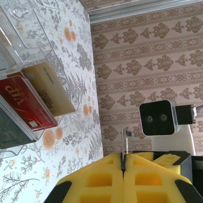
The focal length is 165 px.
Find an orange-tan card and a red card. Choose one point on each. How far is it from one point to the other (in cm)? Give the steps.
Orange-tan card: at (53, 91), depth ≈ 22.6 cm
Red card: at (23, 103), depth ≈ 20.8 cm
Difference in the image plane ≈ 3.5 cm
Depth difference = 22.6 − 20.8 = 1.8 cm
Straight-line distance = √(difference in the image plane² + depth difference²) = √(3.5² + 1.8²) = 3.9 cm
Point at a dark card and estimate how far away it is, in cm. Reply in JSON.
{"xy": [0, 122], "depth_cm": 19.2}
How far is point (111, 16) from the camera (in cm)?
73.1
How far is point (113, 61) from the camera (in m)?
0.745
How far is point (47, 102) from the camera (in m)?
0.236
